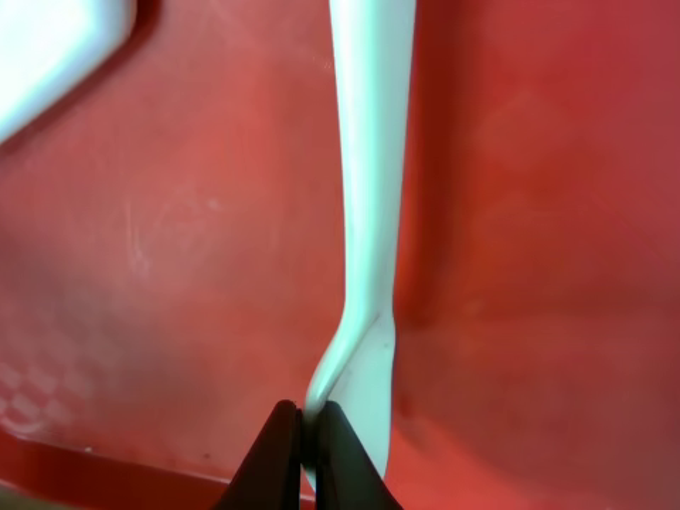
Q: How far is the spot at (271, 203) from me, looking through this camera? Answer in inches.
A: 4.0 in
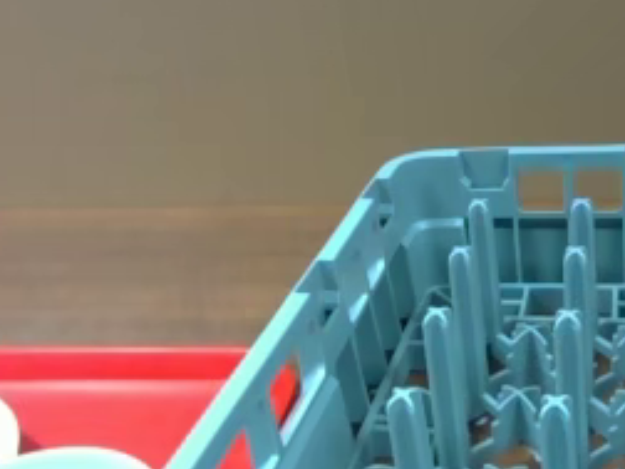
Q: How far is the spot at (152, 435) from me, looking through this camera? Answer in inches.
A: 17.2 in
